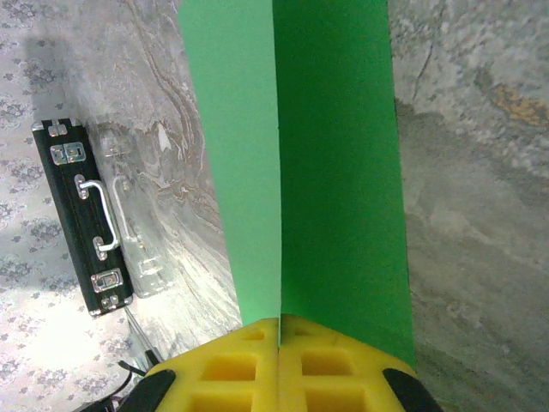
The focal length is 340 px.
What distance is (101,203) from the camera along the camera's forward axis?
0.497m

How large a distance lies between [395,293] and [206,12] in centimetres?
12.2

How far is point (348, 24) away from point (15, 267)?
76.7 cm

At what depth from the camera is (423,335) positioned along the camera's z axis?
8.5 cm

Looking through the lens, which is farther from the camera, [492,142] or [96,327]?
[96,327]

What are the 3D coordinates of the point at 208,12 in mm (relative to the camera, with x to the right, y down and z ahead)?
(-26, -75, 129)

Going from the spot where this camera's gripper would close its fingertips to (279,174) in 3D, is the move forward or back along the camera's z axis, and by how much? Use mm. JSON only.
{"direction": "forward", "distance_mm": 22}

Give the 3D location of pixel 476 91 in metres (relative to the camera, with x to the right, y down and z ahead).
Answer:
(0.036, -0.021, 0.060)

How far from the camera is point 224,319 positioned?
0.208 m

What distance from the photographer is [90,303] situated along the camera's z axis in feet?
1.638

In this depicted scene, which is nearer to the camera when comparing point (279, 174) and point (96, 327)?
point (279, 174)

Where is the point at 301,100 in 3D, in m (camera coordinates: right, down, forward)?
(0.007, -0.029, 0.093)

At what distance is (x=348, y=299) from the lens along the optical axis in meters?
0.098

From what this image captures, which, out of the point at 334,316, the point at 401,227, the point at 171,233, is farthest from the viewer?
the point at 171,233

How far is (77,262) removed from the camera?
0.490 meters

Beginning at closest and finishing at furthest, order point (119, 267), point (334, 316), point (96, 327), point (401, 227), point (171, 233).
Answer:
point (401, 227), point (334, 316), point (171, 233), point (119, 267), point (96, 327)

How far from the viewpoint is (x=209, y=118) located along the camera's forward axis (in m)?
0.150

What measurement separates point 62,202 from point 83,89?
0.164 meters

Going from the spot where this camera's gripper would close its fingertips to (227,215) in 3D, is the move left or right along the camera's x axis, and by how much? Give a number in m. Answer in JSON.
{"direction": "left", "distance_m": 0.024}

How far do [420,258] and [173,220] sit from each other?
195mm

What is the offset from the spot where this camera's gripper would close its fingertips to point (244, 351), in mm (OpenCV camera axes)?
(-8, -4, -22)

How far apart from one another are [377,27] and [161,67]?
145 mm

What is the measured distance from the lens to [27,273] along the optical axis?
639 millimetres

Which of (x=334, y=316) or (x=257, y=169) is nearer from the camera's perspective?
(x=334, y=316)

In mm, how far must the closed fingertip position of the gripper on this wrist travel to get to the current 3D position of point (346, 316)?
21

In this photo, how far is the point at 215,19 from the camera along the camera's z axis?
125 millimetres

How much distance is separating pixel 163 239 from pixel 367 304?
0.225 metres
